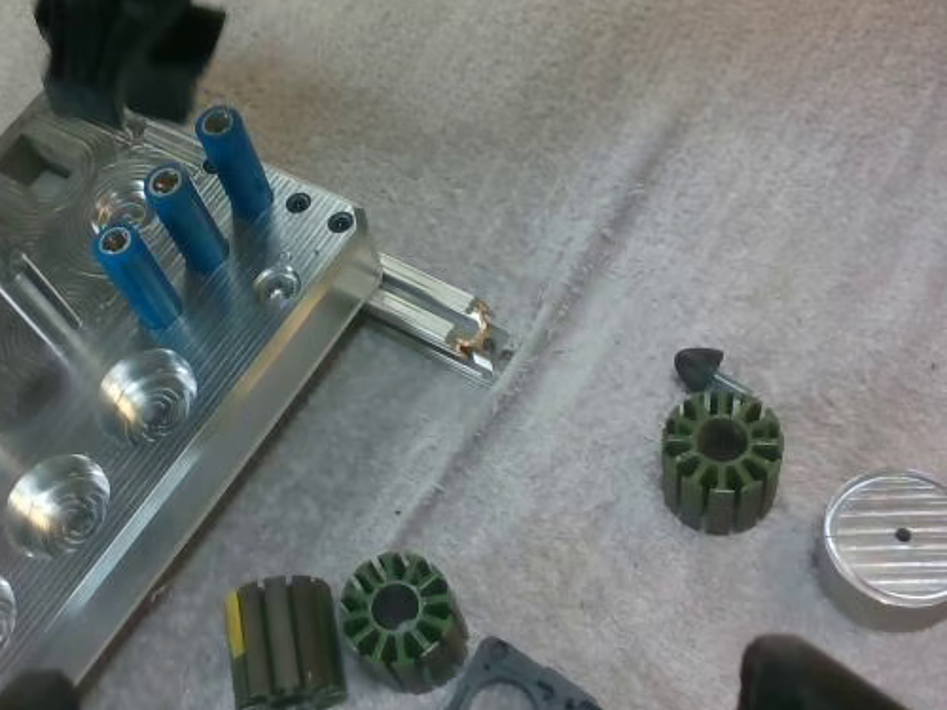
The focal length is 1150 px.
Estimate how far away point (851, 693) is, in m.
0.083
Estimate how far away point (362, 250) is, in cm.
45.1
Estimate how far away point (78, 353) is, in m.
0.446
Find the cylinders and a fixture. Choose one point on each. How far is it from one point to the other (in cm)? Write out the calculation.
Cylinders: pixel (184, 220), depth ≈ 42.2 cm
Fixture: pixel (17, 455), depth ≈ 42.8 cm
Offset in the image plane ≈ 10.6 cm
Depth offset = 42.8 - 42.2 = 0.6 cm
Distance = √(offset in the image plane² + depth offset²) = √(10.6² + 0.6²) = 10.6 cm
